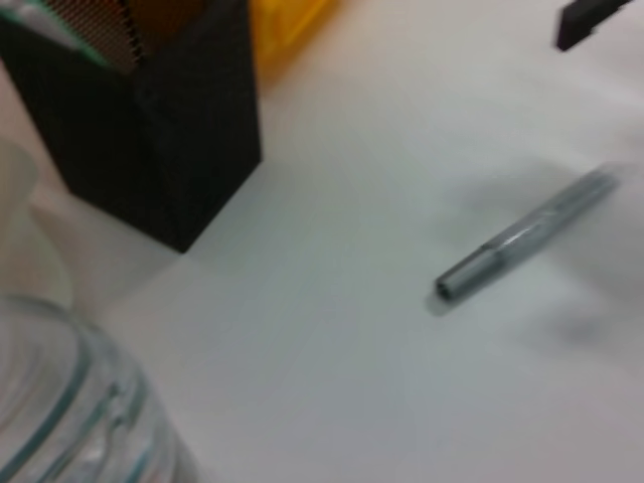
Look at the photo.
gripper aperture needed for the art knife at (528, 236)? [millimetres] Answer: Roughly 17 millimetres
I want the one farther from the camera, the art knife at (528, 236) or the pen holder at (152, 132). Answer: The art knife
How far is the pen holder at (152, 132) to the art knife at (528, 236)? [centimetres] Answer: Roughly 17 centimetres
